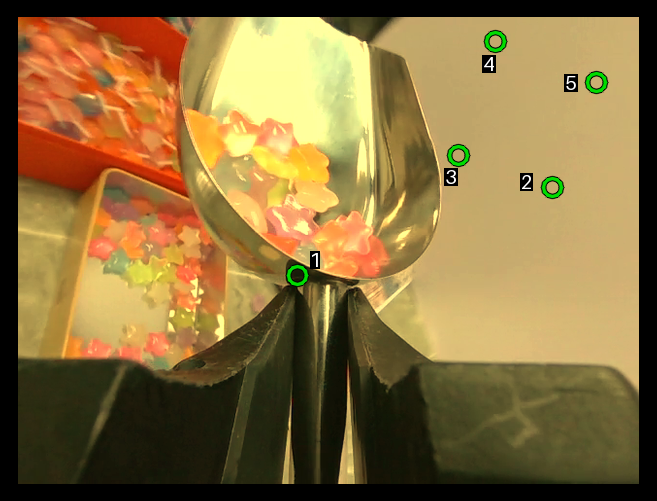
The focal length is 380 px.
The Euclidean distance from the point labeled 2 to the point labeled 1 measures 60 cm.
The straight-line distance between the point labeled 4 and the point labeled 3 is 19 cm.
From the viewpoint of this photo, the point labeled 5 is 55 cm away.
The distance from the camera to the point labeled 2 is 60 cm.
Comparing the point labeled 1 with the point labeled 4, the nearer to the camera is the point labeled 1.
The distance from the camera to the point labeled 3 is 68 cm.
